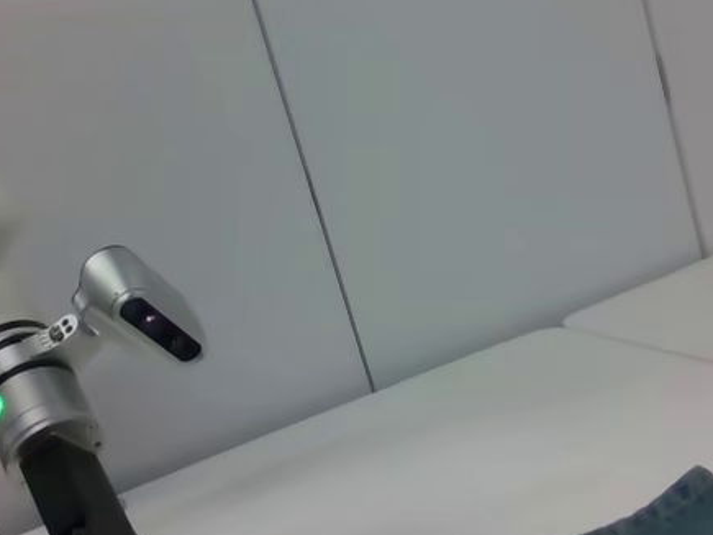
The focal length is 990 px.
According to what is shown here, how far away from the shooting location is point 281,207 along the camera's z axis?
0.91 m

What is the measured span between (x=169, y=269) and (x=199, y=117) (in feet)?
0.46

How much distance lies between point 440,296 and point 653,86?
307mm

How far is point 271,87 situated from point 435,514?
1.396ft

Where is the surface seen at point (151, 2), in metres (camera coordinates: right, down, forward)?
(-0.178, -0.230, 0.852)

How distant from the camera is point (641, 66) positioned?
39.95 inches

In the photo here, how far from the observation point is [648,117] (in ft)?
3.36

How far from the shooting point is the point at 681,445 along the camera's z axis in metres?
0.65

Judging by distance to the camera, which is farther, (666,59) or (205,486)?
(666,59)

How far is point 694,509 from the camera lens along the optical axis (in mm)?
558

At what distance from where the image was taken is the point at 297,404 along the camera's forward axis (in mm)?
940

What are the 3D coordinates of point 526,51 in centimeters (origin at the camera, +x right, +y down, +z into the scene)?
(16.5, -21.0, 97.3)

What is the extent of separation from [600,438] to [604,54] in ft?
1.50

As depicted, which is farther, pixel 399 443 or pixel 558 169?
pixel 558 169

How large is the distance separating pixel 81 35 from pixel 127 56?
4.2 centimetres

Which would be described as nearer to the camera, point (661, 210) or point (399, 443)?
point (399, 443)

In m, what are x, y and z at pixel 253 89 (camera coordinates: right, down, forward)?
(-0.093, -0.161, 0.890)

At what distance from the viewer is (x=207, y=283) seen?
0.90 meters

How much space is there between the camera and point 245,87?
0.89 m

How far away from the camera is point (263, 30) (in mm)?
888

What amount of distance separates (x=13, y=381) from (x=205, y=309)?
37.1 centimetres
